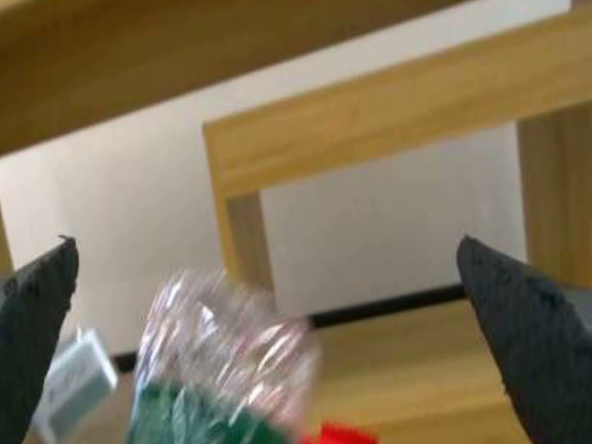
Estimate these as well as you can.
[INFO] the spot at pixel [400, 433]-the spot at pixel [426, 237] closer to camera: spot at pixel [400, 433]
[INFO] camera range to the spot at pixel [471, 206] (meters): 1.2
[INFO] the spot at pixel [406, 239]–the spot at pixel [400, 433] distance (meters): 0.6
[INFO] lens-to-spot at pixel [366, 268] distance (meters): 1.3
